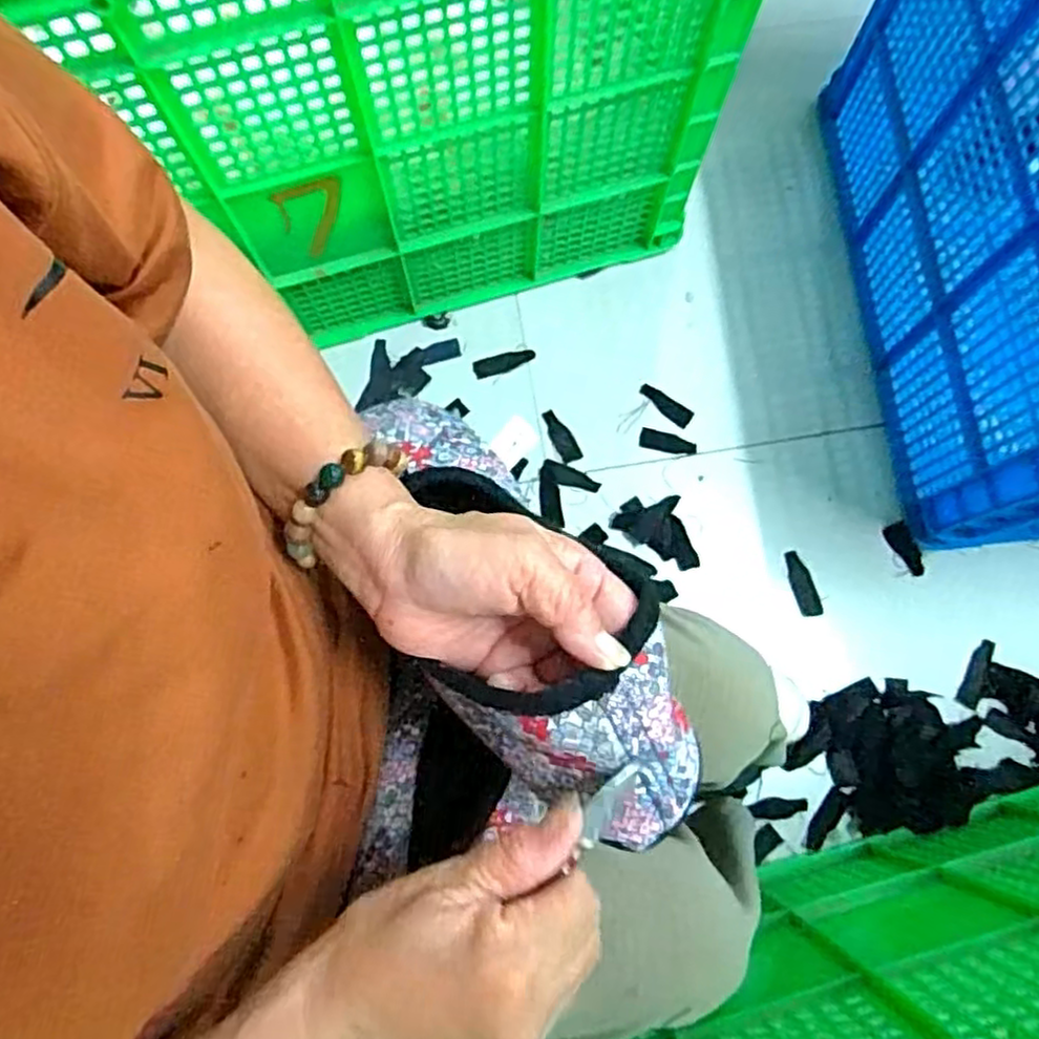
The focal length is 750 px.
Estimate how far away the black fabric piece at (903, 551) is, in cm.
90.0
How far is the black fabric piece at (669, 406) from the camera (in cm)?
93.0
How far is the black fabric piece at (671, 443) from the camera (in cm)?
92.3
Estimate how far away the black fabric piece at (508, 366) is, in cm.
94.0
